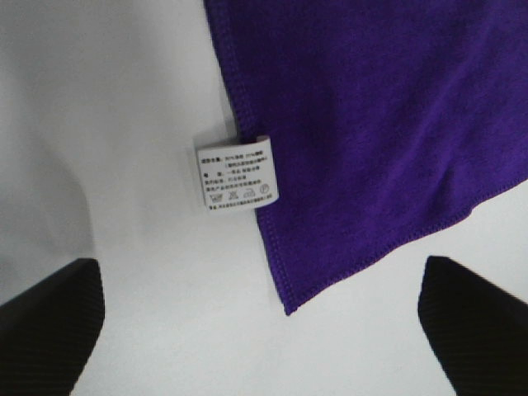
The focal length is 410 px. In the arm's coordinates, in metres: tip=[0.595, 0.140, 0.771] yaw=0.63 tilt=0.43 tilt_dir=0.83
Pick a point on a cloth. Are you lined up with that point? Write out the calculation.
Cloth: pixel (389, 103)
Going straight down, the gripper lands at: (218, 235)
Offset right in the image ~ 0.078 m
Offset up in the image ~ 0.049 m
Image right, in the arm's axes = (cos(yaw), sin(yaw)) = (cos(0.63), sin(0.63)) = (0.808, 0.589)
Image up, in the arm's axes = (-sin(yaw), cos(yaw)) = (-0.589, 0.808)
Move = offset right * image right + offset up * image up = 0.078 * (0.808, 0.589) + 0.049 * (-0.589, 0.808) = (0.034, 0.086) m
New position = tip + move = (0.595, 0.140) + (0.034, 0.086) = (0.629, 0.226) m
Length of the move = sqrt(0.034**2 + 0.086**2) = 0.092 m
Lined up (within 0.02 m)? 0.092 >= 0.02, so no
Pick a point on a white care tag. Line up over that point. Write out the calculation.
White care tag: pixel (237, 173)
Going straight down, the gripper lands at: (218, 235)
Offset right in the image ~ 0.006 m
Offset up in the image ~ 0.025 m
Image right, in the arm's axes = (cos(yaw), sin(yaw)) = (cos(0.63), sin(0.63)) = (0.808, 0.589)
Image up, in the arm's axes = (-sin(yaw), cos(yaw)) = (-0.589, 0.808)
Move = offset right * image right + offset up * image up = 0.006 * (0.808, 0.589) + 0.025 * (-0.589, 0.808) = (-0.010, 0.024) m
New position = tip + move = (0.595, 0.140) + (-0.010, 0.024) = (0.585, 0.164) m
Length of the move = sqrt((-0.010)**2 + 0.024**2) = 0.026 m
Lined up before the move (within 0.02 m)? 0.026 >= 0.02, so no
